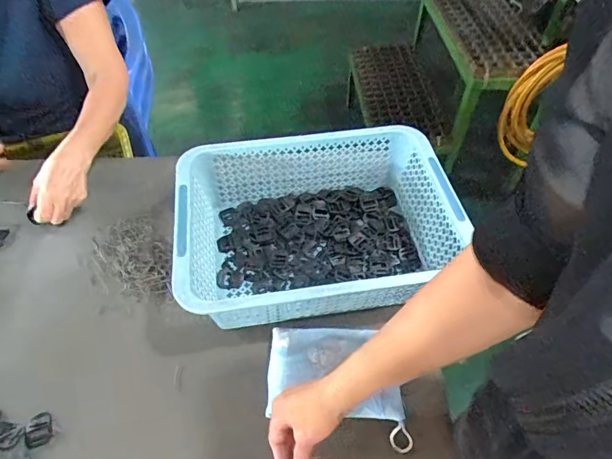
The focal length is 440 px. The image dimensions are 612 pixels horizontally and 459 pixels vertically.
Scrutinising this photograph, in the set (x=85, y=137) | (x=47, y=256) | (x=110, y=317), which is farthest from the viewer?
(x=85, y=137)

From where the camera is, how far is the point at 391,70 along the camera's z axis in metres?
1.742

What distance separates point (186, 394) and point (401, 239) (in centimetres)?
39.3

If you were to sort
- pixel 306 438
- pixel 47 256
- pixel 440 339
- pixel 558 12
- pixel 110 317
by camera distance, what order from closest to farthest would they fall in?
pixel 440 339
pixel 306 438
pixel 110 317
pixel 47 256
pixel 558 12

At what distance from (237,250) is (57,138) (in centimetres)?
50.4

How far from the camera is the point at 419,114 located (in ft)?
5.385

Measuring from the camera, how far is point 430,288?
0.380 metres

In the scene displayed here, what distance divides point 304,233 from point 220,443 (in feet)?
1.078

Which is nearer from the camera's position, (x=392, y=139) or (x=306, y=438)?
(x=306, y=438)

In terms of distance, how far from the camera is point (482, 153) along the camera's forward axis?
1.501 meters

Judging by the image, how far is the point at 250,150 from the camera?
69.1 cm

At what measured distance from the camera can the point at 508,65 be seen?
1320 millimetres

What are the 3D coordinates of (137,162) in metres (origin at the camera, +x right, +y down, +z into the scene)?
(-0.330, -0.131, 0.847)

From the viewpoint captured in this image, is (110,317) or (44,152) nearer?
(110,317)

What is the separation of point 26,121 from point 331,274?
2.380ft

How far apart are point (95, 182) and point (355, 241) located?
1.620ft

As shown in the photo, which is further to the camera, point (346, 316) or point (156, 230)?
point (156, 230)

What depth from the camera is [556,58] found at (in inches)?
48.70

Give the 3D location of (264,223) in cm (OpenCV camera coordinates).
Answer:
(-6.8, -1.0, 72.0)

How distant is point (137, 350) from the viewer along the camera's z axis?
60.2 centimetres

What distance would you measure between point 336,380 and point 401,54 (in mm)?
1674

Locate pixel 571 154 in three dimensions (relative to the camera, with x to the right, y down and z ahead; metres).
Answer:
(0.152, -0.043, 0.253)

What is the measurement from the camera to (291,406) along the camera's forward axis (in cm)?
43.3
